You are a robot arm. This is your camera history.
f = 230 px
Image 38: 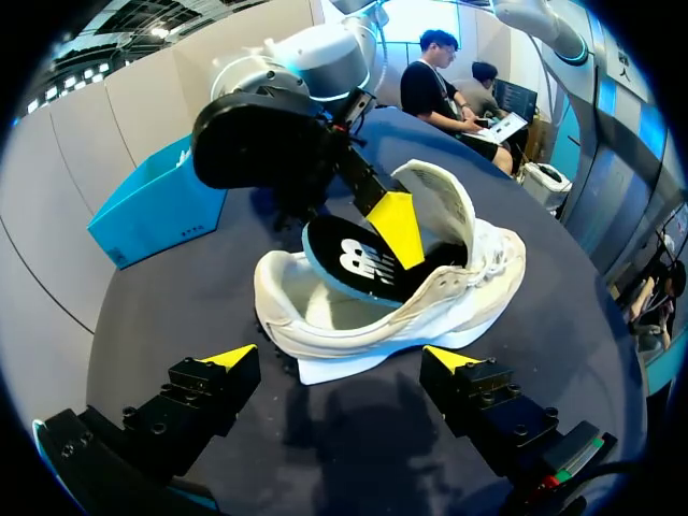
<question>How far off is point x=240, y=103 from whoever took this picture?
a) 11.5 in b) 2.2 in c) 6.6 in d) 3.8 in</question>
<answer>d</answer>
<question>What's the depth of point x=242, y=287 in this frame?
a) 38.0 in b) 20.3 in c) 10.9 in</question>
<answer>c</answer>
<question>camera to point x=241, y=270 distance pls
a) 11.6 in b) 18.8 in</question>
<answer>a</answer>
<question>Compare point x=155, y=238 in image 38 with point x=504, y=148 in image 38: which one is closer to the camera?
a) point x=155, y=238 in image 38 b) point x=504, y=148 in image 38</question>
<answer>a</answer>
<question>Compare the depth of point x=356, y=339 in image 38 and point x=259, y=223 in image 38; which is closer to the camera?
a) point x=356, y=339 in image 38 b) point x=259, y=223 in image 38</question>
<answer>a</answer>
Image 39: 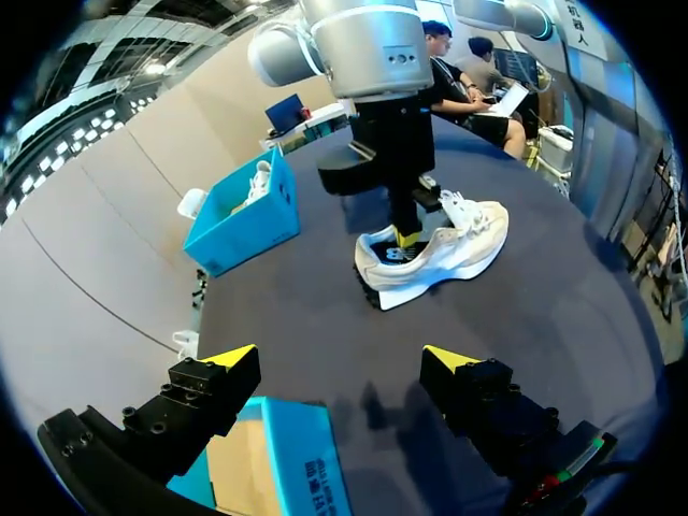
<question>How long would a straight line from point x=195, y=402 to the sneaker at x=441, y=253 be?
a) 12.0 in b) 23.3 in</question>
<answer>a</answer>
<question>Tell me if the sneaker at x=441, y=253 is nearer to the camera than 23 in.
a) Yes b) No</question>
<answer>a</answer>
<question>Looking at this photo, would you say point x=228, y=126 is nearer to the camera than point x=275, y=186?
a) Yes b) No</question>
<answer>b</answer>
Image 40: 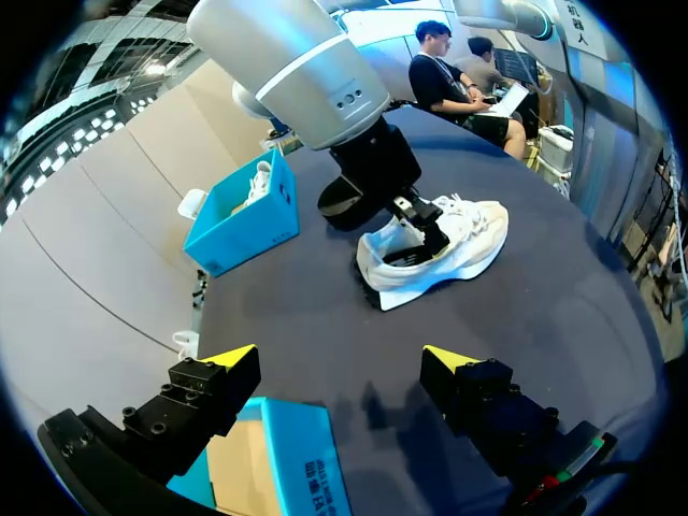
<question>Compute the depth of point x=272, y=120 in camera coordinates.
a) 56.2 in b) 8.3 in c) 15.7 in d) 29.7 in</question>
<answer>a</answer>
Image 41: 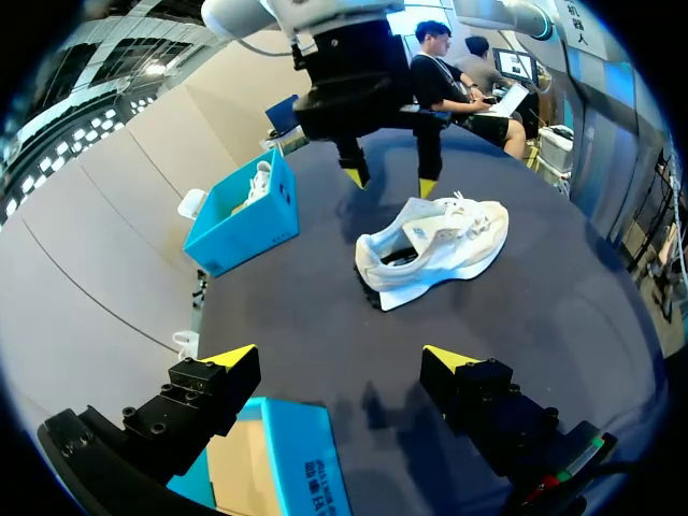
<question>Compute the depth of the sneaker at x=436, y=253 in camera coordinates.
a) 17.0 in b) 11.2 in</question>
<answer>b</answer>
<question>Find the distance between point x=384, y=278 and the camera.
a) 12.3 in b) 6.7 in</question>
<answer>a</answer>
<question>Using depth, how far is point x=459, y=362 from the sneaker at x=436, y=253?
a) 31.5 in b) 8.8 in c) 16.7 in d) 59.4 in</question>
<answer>b</answer>
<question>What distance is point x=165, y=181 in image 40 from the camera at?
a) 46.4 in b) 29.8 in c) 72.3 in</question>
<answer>c</answer>
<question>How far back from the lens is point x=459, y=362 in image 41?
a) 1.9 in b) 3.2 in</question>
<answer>b</answer>
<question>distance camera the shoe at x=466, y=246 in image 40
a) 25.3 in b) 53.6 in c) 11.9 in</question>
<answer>c</answer>
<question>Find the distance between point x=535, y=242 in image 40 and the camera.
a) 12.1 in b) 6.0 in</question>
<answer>a</answer>
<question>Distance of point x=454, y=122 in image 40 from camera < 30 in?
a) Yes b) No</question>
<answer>b</answer>
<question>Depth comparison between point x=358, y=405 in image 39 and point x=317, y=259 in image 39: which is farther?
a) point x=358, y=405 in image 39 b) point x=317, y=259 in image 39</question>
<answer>b</answer>
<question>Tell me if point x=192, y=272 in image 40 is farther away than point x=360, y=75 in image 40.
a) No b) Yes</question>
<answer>b</answer>
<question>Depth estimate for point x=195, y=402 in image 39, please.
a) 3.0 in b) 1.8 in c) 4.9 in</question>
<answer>b</answer>
